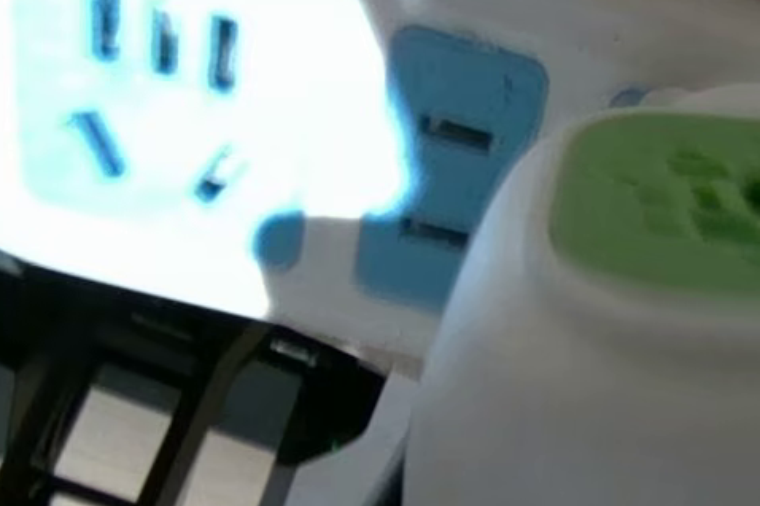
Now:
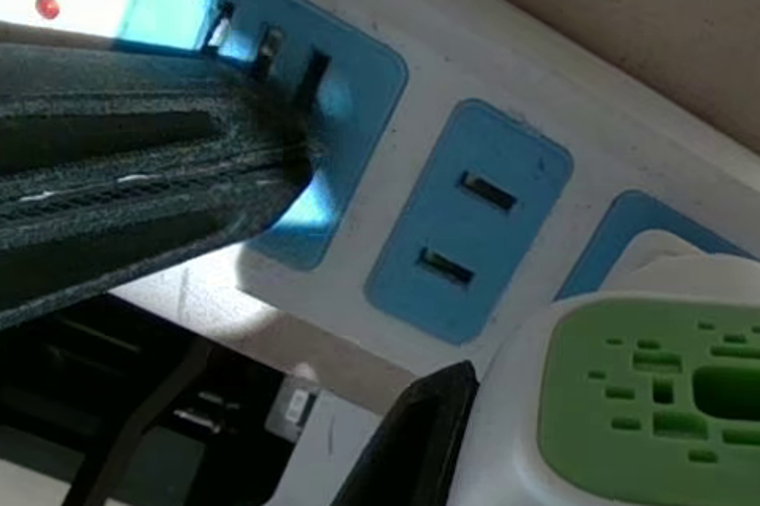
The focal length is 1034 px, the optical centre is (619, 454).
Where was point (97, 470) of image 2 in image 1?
[194, 406]
